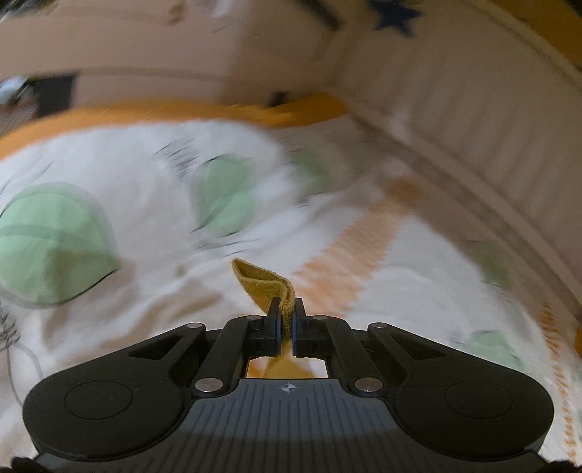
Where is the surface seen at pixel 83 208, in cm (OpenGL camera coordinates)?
(-19.0, 3.3, -19.8)

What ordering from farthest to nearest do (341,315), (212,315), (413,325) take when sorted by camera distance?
(413,325), (341,315), (212,315)

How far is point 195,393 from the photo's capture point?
0.193 ft

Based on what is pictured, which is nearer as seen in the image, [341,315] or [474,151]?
[341,315]

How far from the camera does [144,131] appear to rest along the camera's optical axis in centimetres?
31.7

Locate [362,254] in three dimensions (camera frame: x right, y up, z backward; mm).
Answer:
(144, -20, -509)

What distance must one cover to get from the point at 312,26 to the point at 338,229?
27.76 inches

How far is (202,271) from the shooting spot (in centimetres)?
30.8

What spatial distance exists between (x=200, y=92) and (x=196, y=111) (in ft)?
0.332

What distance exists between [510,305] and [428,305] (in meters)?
0.481

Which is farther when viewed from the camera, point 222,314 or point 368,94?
point 368,94

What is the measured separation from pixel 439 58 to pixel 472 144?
375 millimetres

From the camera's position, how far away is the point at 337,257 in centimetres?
47.0

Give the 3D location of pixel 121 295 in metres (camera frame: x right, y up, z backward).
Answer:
(-0.155, -0.047, -0.215)

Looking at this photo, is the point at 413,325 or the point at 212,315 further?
the point at 413,325

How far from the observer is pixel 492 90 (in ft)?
2.306

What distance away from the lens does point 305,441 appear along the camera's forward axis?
0.136 ft

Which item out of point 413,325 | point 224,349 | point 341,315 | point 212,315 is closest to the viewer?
point 224,349

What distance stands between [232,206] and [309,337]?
299mm

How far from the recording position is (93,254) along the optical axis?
0.198 m

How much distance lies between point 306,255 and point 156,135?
29.3 centimetres

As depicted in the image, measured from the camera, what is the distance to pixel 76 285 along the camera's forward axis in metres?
0.178

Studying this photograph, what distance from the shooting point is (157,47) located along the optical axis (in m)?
0.370
